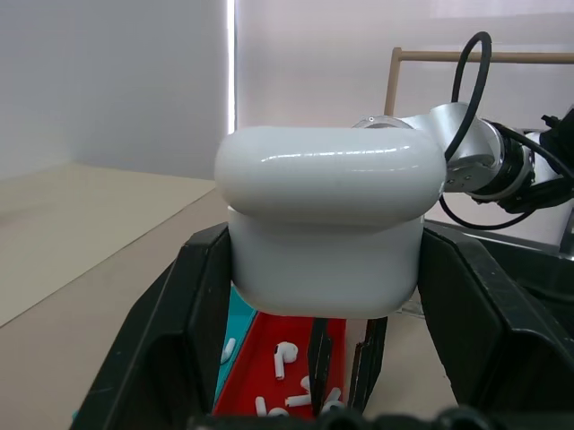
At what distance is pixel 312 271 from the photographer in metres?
0.090

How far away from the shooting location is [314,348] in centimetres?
22.8

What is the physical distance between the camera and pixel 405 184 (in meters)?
0.074

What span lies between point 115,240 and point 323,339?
0.354 m

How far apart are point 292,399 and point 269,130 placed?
208mm

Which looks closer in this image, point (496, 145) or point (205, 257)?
point (205, 257)

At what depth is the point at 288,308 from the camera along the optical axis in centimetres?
9.5

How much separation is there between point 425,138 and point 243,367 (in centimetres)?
22.5

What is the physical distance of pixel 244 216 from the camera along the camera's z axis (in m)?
0.087

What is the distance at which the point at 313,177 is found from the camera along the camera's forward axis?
75mm

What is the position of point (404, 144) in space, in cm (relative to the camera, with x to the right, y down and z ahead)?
(2.5, -1.5, 7.6)

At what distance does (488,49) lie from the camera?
0.827 ft

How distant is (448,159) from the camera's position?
0.258m

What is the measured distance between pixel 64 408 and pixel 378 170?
261mm

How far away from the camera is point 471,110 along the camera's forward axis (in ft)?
0.822

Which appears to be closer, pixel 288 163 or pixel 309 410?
pixel 288 163

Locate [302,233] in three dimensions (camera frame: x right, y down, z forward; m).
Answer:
(0.004, 0.004, 0.087)

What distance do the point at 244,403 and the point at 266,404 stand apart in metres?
0.015

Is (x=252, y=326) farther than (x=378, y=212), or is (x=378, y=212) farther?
(x=252, y=326)

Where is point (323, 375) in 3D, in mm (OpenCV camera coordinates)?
(22, 101, 220)

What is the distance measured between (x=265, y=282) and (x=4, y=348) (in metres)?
0.298
